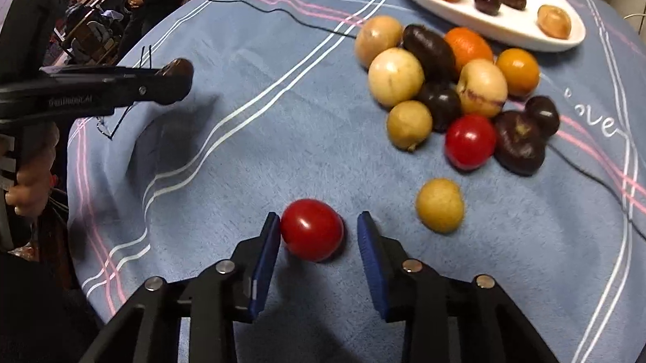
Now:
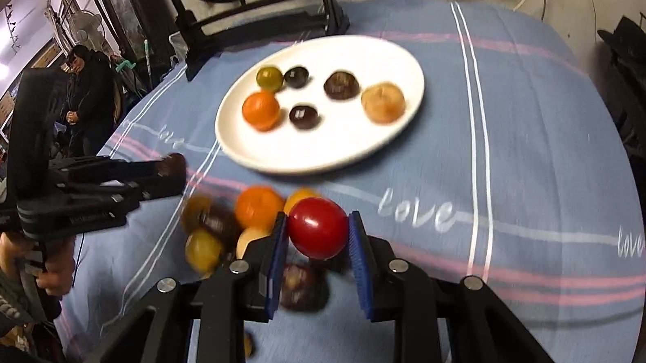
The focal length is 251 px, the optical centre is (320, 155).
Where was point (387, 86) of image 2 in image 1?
[561, 10]
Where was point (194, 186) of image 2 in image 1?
[350, 26]
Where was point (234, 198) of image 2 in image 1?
hidden
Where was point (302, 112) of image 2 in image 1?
out of view
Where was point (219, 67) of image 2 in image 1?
out of view
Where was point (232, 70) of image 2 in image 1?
out of view
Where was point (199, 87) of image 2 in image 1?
out of view
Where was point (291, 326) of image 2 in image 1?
[506, 192]
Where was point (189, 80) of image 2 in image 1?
out of view
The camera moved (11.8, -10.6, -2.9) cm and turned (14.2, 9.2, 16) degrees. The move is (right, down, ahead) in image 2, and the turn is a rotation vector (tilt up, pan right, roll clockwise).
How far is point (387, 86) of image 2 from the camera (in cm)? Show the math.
Same point in image 1: (561, 10)
Lens distortion: too large to triangulate
Depth by eye ≈ 24.1 cm
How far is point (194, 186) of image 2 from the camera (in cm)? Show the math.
Same point in image 1: (350, 26)
Lens distortion: too large to triangulate
Depth by eye ≈ 27.8 cm
